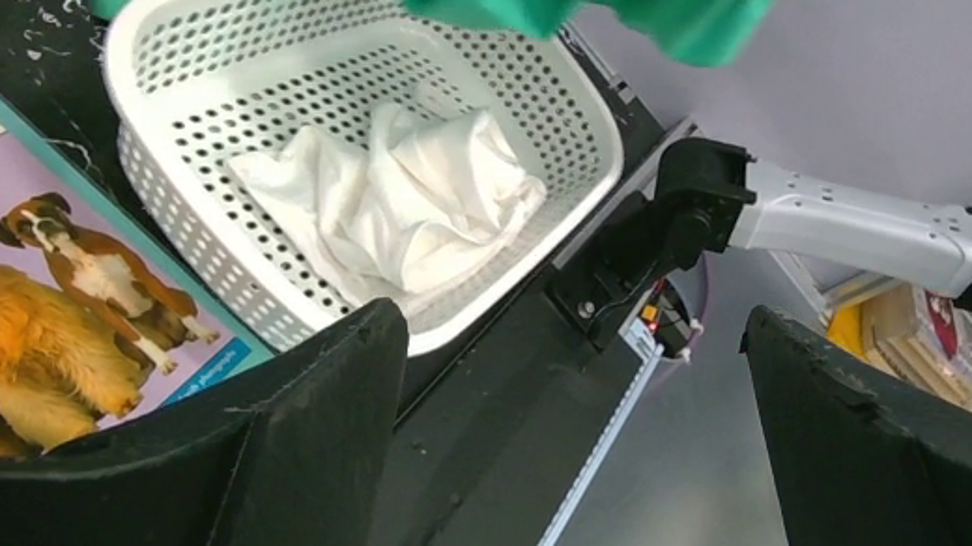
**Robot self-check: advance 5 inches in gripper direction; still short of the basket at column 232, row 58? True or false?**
True

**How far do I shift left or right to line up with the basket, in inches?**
9.1 inches left

